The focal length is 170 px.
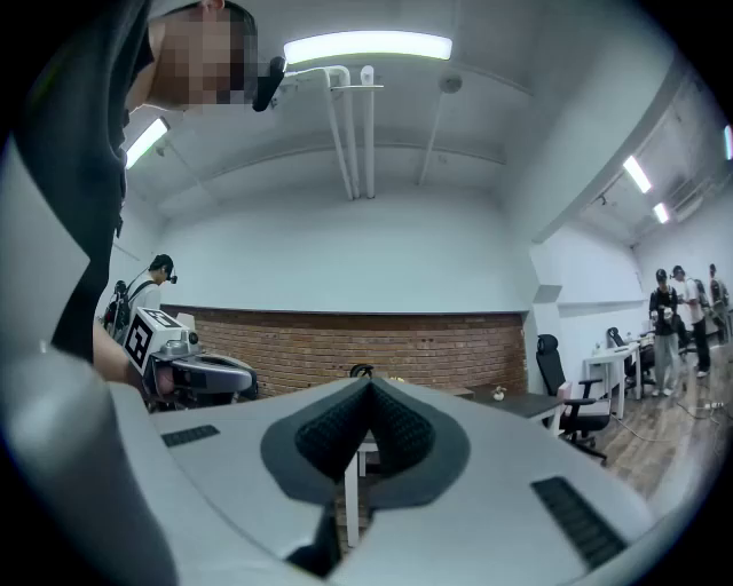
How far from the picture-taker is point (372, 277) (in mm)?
1551

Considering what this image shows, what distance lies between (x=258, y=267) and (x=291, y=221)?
0.643 metres

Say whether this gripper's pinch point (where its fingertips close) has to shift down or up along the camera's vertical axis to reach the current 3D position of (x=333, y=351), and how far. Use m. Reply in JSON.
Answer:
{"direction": "down", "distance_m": 0.474}

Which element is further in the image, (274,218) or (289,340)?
(274,218)

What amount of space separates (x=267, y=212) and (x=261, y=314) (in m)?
1.282

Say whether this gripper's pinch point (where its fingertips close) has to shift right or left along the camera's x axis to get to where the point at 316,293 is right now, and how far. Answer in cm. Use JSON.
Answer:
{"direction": "left", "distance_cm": 45.7}

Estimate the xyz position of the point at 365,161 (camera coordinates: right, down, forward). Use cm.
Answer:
(-2.7, -129.8, 147.9)

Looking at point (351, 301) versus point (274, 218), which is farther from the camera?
point (274, 218)

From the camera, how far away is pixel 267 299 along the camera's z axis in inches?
59.04

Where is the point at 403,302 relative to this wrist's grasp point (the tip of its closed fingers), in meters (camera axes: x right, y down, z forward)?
(0.308, 0.035, 1.359)

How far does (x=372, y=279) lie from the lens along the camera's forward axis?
5.064 feet

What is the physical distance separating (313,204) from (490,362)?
2.564 meters

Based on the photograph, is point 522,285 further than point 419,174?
No

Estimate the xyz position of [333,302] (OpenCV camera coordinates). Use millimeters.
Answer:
(-301, 89, 1477)

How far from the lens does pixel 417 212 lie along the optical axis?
5.954 feet

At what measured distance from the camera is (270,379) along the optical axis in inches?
54.61

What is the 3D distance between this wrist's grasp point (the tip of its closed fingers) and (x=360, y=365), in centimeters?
125.5

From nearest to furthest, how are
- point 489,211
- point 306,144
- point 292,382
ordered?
point 292,382 → point 306,144 → point 489,211

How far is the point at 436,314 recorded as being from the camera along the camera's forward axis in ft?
4.742

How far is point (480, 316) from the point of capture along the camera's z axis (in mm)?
1545

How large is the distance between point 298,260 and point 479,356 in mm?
1978

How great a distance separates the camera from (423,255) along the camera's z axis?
161.9 centimetres

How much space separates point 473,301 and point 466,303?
8.0 cm

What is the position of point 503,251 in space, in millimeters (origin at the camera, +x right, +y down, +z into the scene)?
(1521, -468, 1641)

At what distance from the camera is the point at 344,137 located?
1.304 m

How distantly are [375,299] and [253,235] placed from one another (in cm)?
161.8

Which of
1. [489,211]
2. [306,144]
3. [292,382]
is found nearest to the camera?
[292,382]
